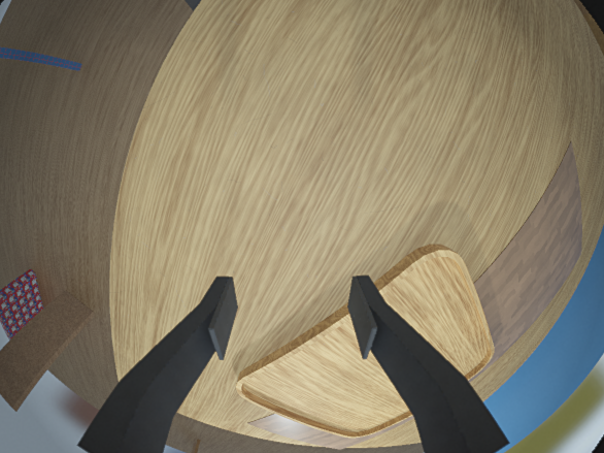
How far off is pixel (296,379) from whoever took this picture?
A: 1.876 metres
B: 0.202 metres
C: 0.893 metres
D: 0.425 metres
B: 0.202 metres
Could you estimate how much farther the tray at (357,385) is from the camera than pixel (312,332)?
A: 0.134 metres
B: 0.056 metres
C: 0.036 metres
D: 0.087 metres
C: 0.036 metres
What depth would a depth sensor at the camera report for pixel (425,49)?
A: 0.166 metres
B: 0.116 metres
B: 0.116 metres
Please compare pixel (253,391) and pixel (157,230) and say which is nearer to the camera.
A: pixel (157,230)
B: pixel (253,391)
A: pixel (157,230)
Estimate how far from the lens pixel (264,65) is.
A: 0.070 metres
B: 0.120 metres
B: 0.120 metres
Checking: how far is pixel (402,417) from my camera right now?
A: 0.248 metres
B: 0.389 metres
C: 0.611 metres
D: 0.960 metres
A: 0.248 metres
